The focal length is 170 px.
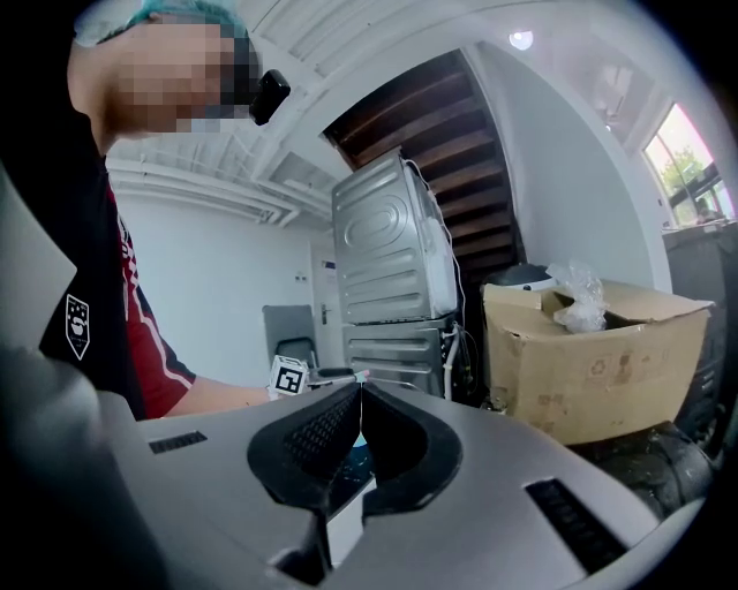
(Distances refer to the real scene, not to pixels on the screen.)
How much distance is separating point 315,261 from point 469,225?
2.152 m

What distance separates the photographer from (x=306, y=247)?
250.2 centimetres

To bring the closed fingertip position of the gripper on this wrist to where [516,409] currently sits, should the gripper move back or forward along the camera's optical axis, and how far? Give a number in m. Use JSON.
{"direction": "forward", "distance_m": 0.151}

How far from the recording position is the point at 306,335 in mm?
2075

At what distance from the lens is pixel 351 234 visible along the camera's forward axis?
2.841 ft

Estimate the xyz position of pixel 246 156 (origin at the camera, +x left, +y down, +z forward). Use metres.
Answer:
(1.261, -1.410, 1.269)

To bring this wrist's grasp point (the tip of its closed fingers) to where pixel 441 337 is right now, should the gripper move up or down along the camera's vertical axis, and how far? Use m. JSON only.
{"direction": "down", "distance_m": 0.109}

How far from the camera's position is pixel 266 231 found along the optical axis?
2.040m

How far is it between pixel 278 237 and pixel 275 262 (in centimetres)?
36.4

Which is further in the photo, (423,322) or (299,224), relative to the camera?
(299,224)

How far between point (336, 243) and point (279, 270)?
156.2 cm

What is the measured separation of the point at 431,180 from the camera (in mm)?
1429

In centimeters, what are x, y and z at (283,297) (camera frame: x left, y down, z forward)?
(111.7, 5.1, 210.7)

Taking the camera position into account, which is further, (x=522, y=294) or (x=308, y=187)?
(x=308, y=187)

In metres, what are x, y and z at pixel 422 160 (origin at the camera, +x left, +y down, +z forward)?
(-0.459, -1.157, 1.257)

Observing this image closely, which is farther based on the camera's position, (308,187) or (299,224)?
(299,224)

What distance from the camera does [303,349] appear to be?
200.5 cm

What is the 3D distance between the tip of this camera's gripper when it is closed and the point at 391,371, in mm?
684

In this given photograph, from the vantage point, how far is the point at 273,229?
2125 millimetres

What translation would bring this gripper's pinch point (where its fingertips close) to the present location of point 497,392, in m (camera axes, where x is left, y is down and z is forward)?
(-0.322, 0.190, 0.231)

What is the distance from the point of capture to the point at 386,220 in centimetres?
74.8

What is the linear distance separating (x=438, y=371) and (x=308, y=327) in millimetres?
1863

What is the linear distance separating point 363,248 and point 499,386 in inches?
29.32

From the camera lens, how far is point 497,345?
14.28 inches

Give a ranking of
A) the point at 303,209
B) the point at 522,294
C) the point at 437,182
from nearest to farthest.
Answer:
the point at 522,294, the point at 437,182, the point at 303,209

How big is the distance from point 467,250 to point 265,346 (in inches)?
103.26

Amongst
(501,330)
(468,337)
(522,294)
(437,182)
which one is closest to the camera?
(501,330)
